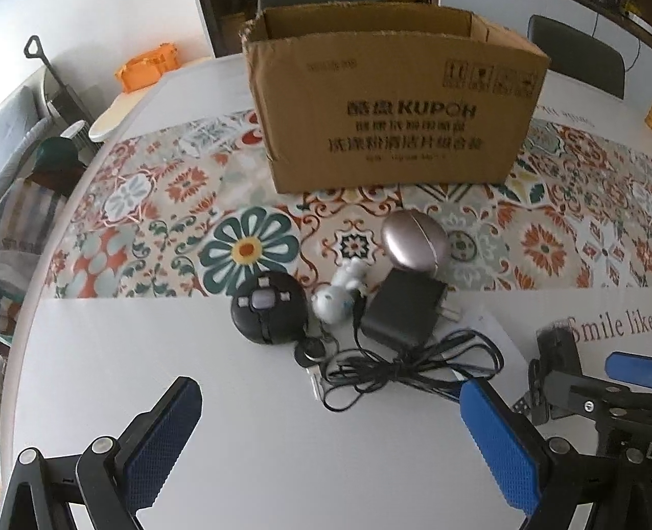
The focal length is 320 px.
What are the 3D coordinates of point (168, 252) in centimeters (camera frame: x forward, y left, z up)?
(27.5, 15.1, 1.4)

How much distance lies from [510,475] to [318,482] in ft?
0.480

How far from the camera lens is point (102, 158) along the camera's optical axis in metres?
0.401

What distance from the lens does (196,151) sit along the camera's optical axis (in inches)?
14.14

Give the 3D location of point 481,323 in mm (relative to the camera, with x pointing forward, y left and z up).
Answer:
(198, -108, -40)

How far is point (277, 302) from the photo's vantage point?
20.8cm

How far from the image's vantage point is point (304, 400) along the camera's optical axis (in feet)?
0.646

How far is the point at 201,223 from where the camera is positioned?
291mm

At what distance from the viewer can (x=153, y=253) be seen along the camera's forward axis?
277 mm

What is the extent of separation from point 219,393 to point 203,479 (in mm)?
66

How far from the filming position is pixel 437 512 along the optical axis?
0.147 metres

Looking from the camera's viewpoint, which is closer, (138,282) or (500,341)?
(500,341)

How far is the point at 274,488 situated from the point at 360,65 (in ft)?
0.939

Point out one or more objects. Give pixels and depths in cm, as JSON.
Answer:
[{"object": "charger", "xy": [404, 312], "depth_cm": 19.3}, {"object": "white figurine", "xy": [341, 293], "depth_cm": 21.1}, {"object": "open box", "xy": [393, 107], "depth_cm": 21.0}, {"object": "black ball", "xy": [269, 307], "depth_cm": 20.7}, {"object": "patterned runner", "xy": [156, 209], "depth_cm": 31.0}, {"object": "pink case", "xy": [415, 240], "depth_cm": 22.4}]

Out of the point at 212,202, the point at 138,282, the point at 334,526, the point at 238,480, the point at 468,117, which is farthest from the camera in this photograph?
the point at 212,202

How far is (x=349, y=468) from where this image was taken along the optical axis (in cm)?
17.0

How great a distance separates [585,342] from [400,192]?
0.219m

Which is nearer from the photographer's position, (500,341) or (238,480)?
(238,480)
